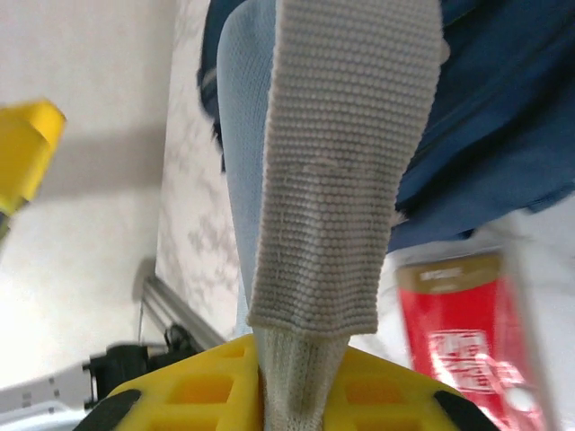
I'd like the distance from the camera to the grey-blue pouch near <314, 180>.
The camera is 2.2 in from the grey-blue pouch near <314, 180>.

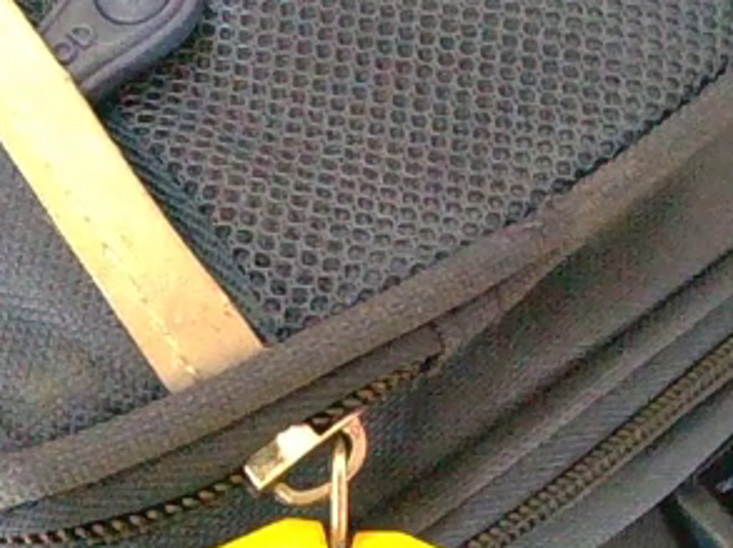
I'd like the distance from the camera to the spot at pixel <48, 516>.
The camera is 3.6 in from the spot at pixel <48, 516>.

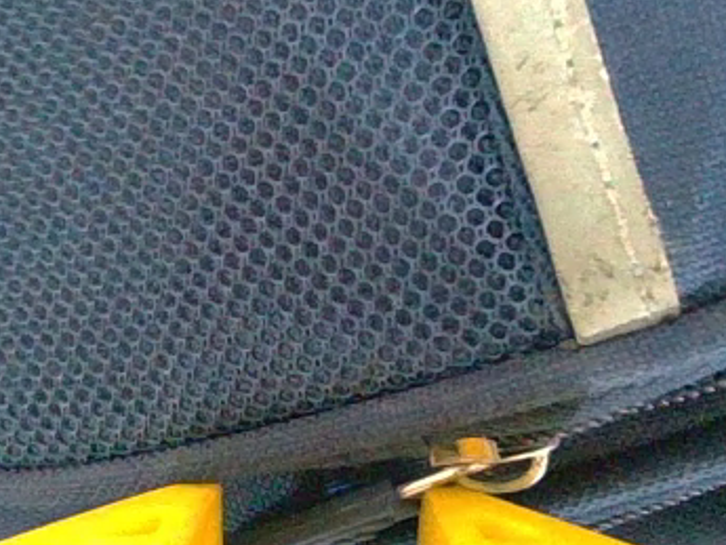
I'd like the distance from the camera to the spot at pixel <177, 291>.
The camera is 3.5 in from the spot at pixel <177, 291>.

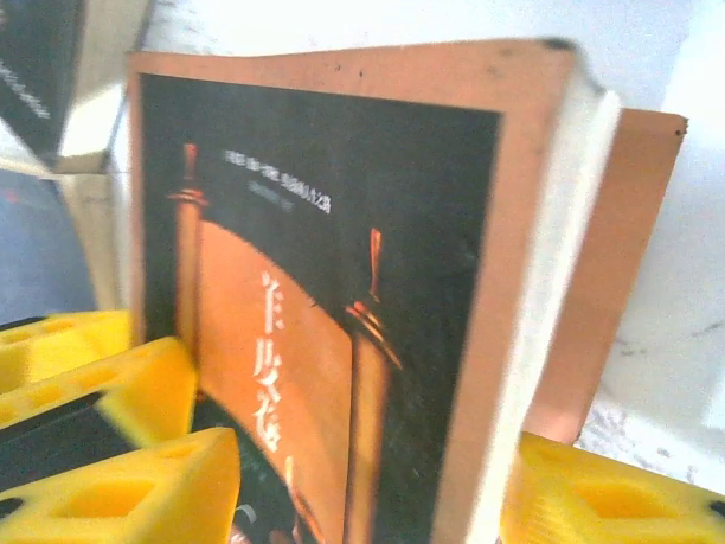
I'd like the distance from the camera to the spot at pixel <608, 198>.
The camera is 3.7 in from the spot at pixel <608, 198>.

